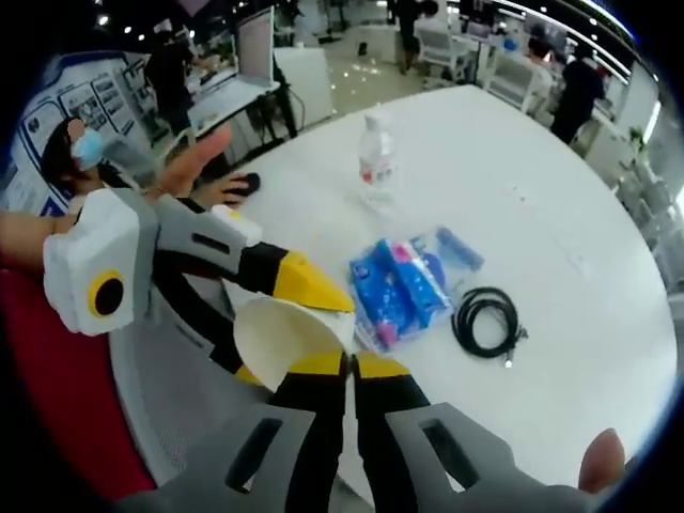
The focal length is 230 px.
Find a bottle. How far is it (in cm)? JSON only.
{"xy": [376, 149], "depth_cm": 29.6}
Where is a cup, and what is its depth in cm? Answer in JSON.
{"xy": [279, 331], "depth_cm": 11.8}
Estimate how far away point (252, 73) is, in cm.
49.0
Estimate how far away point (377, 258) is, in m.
0.311
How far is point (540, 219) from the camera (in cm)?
35.5
